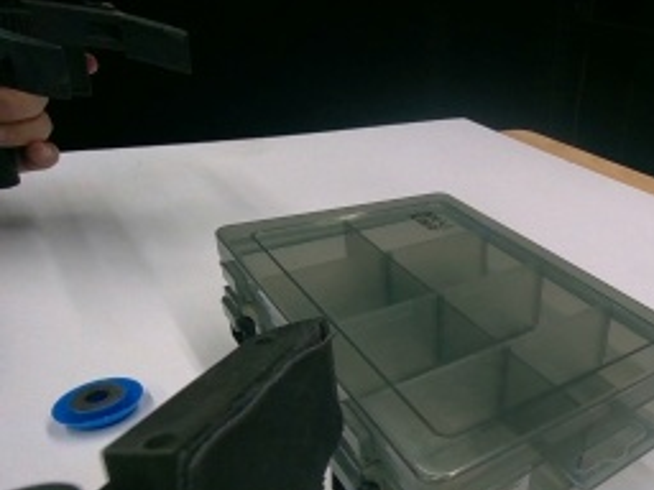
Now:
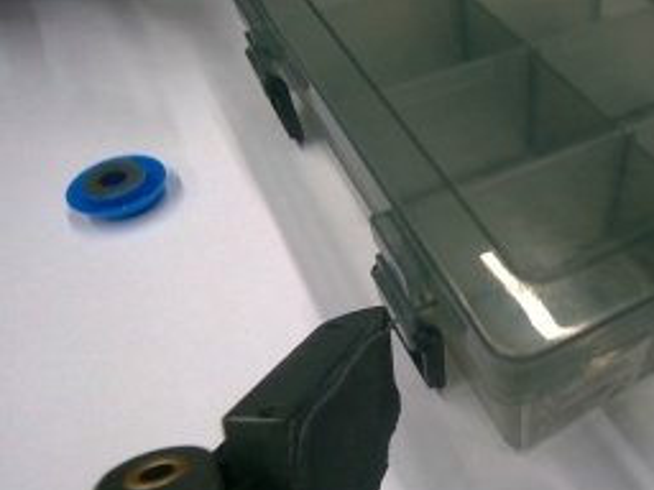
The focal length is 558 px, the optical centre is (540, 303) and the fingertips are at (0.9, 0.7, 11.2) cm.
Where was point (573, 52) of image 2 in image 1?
[468, 296]
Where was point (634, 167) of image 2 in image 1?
[512, 368]
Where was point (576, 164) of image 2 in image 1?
[472, 367]
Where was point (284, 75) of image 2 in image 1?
[254, 314]
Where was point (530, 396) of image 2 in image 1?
out of view
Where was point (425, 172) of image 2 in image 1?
[372, 376]
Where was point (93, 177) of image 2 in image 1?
[79, 395]
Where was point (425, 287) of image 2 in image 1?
[371, 450]
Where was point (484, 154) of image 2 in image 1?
[409, 364]
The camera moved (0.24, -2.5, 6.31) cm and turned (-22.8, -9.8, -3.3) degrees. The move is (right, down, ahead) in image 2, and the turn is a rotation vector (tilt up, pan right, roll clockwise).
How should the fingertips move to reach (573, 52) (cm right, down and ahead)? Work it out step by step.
In image 1: (468, 296)
Lens distortion: small
With the camera's turn undone = (468, 296) rotated by (22.8, 9.8, 3.3) degrees = (570, 59)
Shift in y = 59 - 52 = 7 px, too small to triangulate
Depth ~ 18.0 cm
Right of the camera = (x - centre x) * depth / focal length = (573 - 540) * 18.0 / 558 = 1.1 cm
Down from the camera = (y - centre y) * depth / focal length = (52 - 303) * 18.0 / 558 = -8.1 cm
From the fingertips = (right, down, depth) - fingertips = (1.1, -8.1, 18.0) - (0.9, 0.7, 11.2) = (0.2, -8.8, 6.8) cm
Between the fingers? no
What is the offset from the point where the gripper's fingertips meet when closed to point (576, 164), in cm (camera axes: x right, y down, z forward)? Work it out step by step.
In image 1: (472, 367)
Lens distortion: small
With the camera's turn undone = (472, 367) rotated by (22.8, 9.8, 3.3) degrees = (571, 139)
Shift in y = 139 - 164 = -25 px
Pixels from centre = 139 - 303 = -164 px
Depth = (focal length * move down - pixels from centre * move ahead) / shift = (558 * (-2.5) - (-164) * 6.31) / (-25) = (-1395 - (-1034.84)) / (-25) = -360.16 / (-25) = 14.4 cm
Right of the camera = (x - centre x) * depth / focal length = (576 - 540) * 14.4 / 558 = 0.9 cm
Down from the camera = (y - centre y) * depth / focal length = (164 - 303) * 14.4 / 558 = -3.6 cm
From the fingertips = (right, down, depth) - fingertips = (0.9, -3.6, 14.4) - (0.9, 0.7, 11.2) = (0.0, -4.3, 3.2) cm
Between the fingers? no
